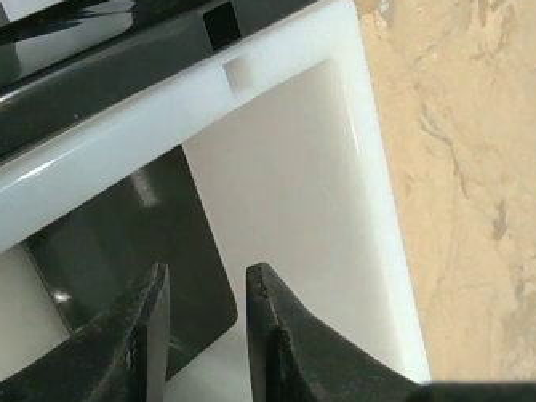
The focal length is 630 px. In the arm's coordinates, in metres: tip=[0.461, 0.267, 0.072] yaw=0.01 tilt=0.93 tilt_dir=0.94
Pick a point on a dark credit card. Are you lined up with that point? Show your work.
Dark credit card: at (154, 241)
Where the gripper would land, going straight down: (110, 240)
Gap right in the picture: about 0.015 m
Gap up in the picture: about -0.003 m
Picture right, in the arm's axes = (cos(yaw), sin(yaw)) = (cos(0.01), sin(0.01)) = (1.000, 0.010)
Picture up, in the arm's axes = (-sin(yaw), cos(yaw)) = (-0.010, 1.000)
Move = gap right * picture right + gap up * picture up = 0.015 * (1.000, 0.010) + (-0.003) * (-0.010, 1.000) = (0.015, -0.003) m
New position = tip + move = (0.461, 0.267) + (0.015, -0.003) = (0.476, 0.264) m
Distance to move = sqrt(0.015^2 + (-0.003)^2) = 0.015 m
Lined up (within 0.02 m)? 0.015 < 0.02, so yes
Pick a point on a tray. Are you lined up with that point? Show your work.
Tray: at (362, 184)
Where the gripper would land, going straight down: (110, 240)
Gap right in the picture: about 0.029 m
Gap up in the picture: about 0.021 m
Picture right, in the arm's axes = (cos(yaw), sin(yaw)) = (cos(0.01), sin(0.01)) = (1.000, 0.010)
Picture up, in the arm's axes = (-sin(yaw), cos(yaw)) = (-0.010, 1.000)
Move = gap right * picture right + gap up * picture up = 0.029 * (1.000, 0.010) + 0.021 * (-0.010, 1.000) = (0.029, 0.021) m
New position = tip + move = (0.461, 0.267) + (0.029, 0.021) = (0.490, 0.288) m
Distance to move = sqrt(0.029^2 + 0.021^2) = 0.036 m
Lined up (within 0.02 m)? 0.036 >= 0.02, so no
